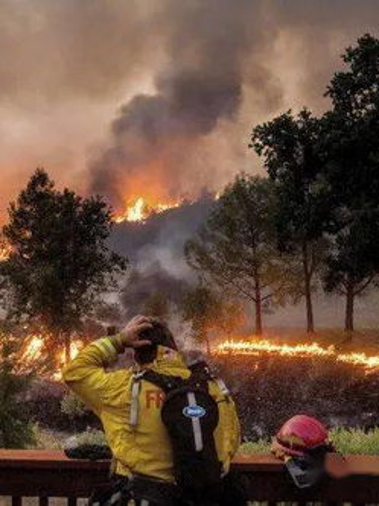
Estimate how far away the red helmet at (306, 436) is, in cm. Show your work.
Opposite edges: (271, 445), (332, 445)
Physical size ≈ 37.0 cm
Apparent size = 332 - 271 = 61 px
Focal length ≈ 700 px
Depth = focal length * physical size / apparent size = 700 * 37.0 / 61 = 424.6 cm
